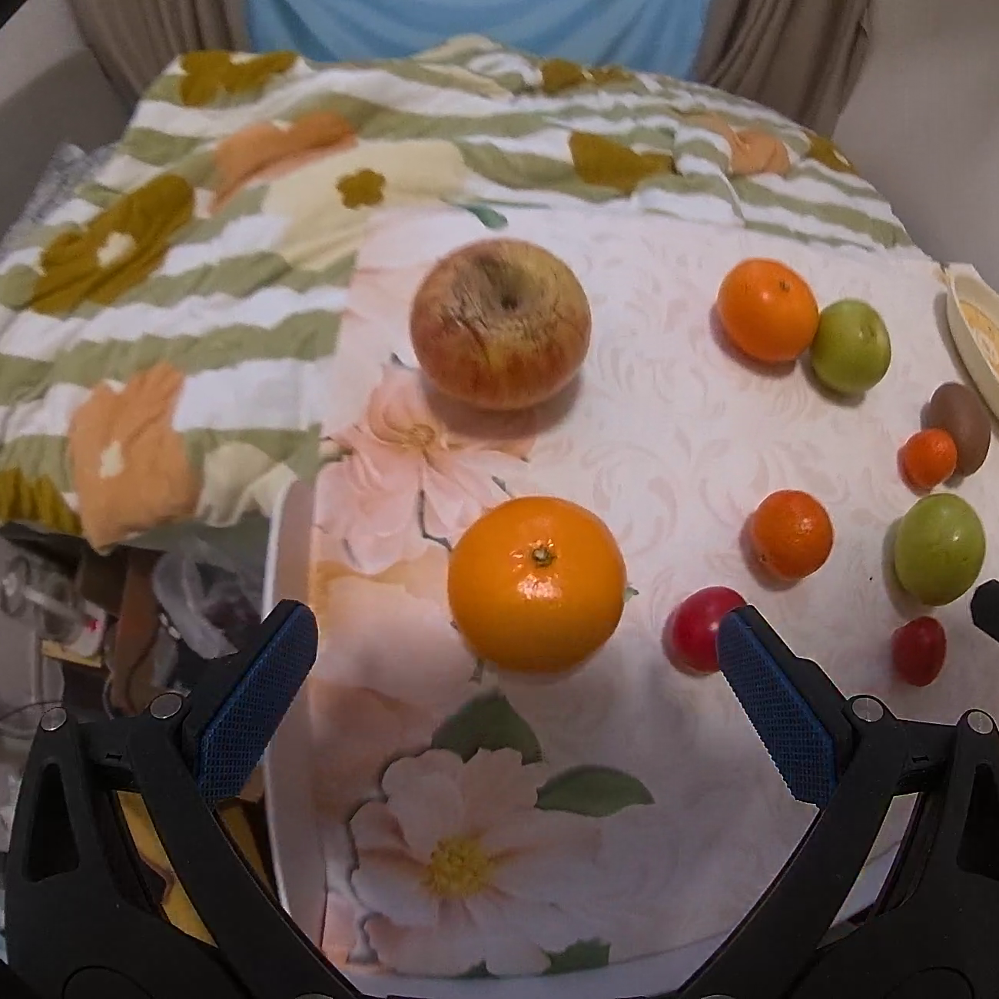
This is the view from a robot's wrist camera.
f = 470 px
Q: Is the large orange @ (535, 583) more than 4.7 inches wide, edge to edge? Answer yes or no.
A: No.
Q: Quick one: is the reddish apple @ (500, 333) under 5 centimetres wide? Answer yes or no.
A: No.
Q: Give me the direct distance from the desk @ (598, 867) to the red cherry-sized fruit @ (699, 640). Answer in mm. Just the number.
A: 99
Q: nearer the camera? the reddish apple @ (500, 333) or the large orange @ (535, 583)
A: large orange
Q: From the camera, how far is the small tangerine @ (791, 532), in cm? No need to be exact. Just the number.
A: 16
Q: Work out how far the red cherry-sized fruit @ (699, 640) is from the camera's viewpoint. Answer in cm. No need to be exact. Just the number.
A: 15
